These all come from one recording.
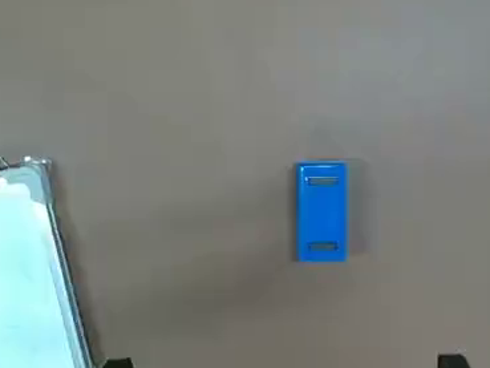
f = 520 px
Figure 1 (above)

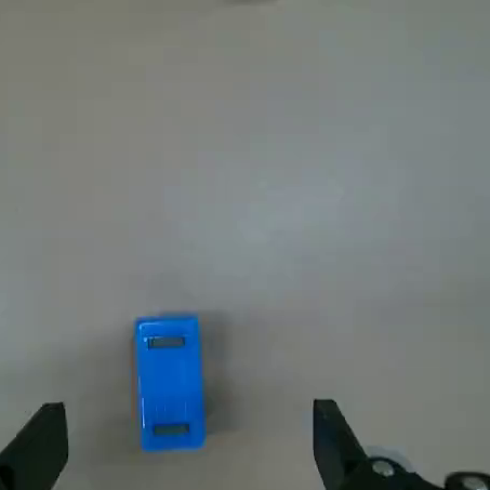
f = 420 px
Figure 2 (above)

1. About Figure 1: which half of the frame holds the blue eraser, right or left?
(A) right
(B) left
(A) right
